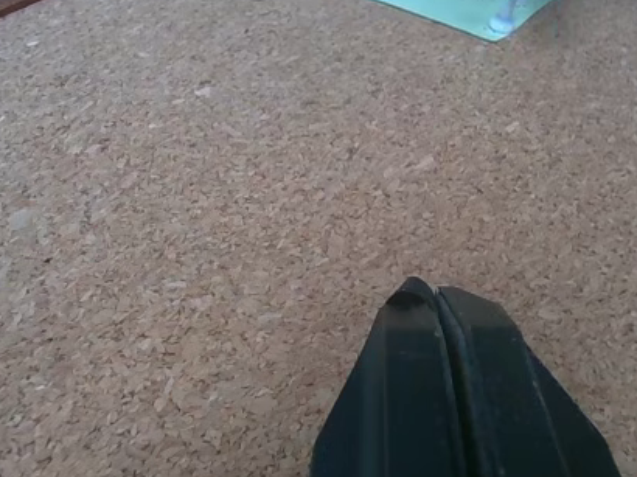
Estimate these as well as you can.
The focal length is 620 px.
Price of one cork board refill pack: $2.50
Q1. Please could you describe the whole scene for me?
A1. A brown, flecked cork surface fills most of the view. Two dark gripper fingers, close together, reach in from the bottom right. At the top edge, a light green sheet is partly visible with a pale pin near its corner.

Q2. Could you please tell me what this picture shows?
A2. The picture shows a close view of a speckled brown cork surface, with dark gripper fingers at the bottom and part of a light green sheet held by a pale pin at the top.

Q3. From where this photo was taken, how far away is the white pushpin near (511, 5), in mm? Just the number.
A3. 179

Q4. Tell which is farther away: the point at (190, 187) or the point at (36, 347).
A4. point at (190, 187)

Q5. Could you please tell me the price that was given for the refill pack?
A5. The price given for the refill pack is $2.50.

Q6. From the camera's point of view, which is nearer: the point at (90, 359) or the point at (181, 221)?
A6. point at (90, 359)

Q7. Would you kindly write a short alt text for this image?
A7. Dark gripper fingers over a cork board with the corner of a pinned green paper in view.

